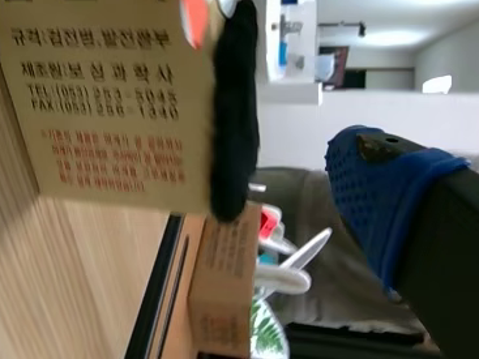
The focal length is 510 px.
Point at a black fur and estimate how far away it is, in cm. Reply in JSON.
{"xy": [234, 58], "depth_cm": 21.0}
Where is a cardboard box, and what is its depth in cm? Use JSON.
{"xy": [219, 295], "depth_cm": 66.2}
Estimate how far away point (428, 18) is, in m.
2.528
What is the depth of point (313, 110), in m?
2.489
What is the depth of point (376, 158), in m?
0.093
